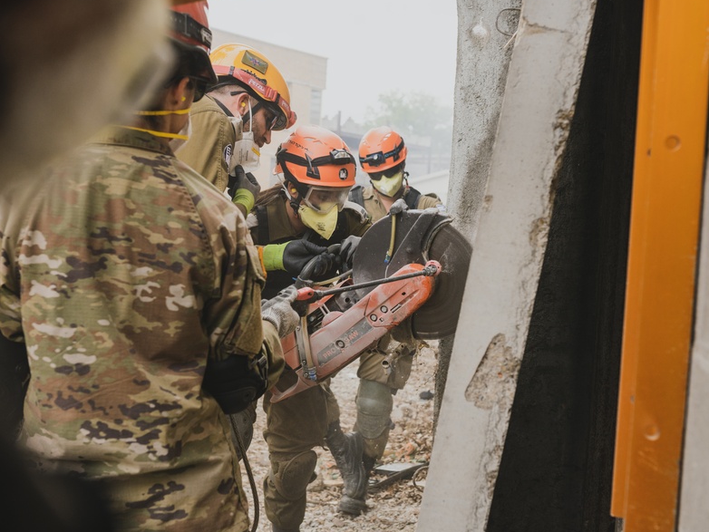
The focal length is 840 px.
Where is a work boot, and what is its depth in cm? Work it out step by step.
Pixel: (349, 468)
Endpoints: (337, 421), (358, 514)
Apparent size = √((358 − 337)² + (514 − 421)²) = 95 px
Real size ≈ 35.3 cm
Distance = focal length × real size ÷ apparent size = 840 × 35.3 ÷ 95 = 312.1 cm
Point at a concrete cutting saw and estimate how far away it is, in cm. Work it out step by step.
Pixel: (380, 295)
Endpoints: (271, 391), (458, 232)
Apparent size = √((458 − 271)² + (391 − 232)²) = 245 px
Real size ≈ 71.1 cm
Distance = focal length × real size ÷ apparent size = 840 × 71.1 ÷ 245 = 243.8 cm
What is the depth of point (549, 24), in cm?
132.3
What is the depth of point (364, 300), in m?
2.390
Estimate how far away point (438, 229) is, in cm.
244.3
